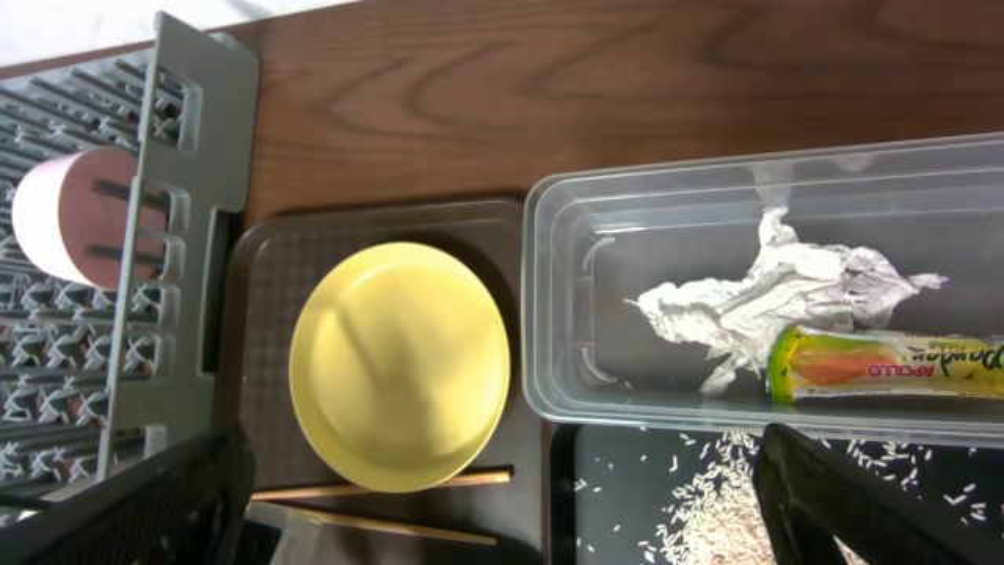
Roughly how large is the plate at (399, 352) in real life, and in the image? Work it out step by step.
Real size ≈ 18.7 cm
Opposite edges: (400, 244), (400, 492)
Apparent size = 492 - 244 = 248 px
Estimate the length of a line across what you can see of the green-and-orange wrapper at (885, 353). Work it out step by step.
Real size ≈ 3.4 cm
Opposite edges: (885, 331), (885, 393)
Apparent size = 393 - 331 = 62 px
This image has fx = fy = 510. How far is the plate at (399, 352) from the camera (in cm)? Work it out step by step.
Depth = focal length × real size / apparent size = 510 × 18.7 / 248 = 38.5 cm
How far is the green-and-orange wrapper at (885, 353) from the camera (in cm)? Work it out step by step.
Depth = focal length × real size / apparent size = 510 × 3.4 / 62 = 28.0 cm
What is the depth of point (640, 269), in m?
0.35
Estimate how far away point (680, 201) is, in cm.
32.3
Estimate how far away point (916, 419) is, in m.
0.24
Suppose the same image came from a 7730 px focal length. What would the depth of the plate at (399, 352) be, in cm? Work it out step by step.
Depth = focal length × real size / apparent size = 7730 × 18.7 / 248 = 582.9 cm
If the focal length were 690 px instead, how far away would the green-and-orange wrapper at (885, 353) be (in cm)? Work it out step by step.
Depth = focal length × real size / apparent size = 690 × 3.4 / 62 = 37.8 cm
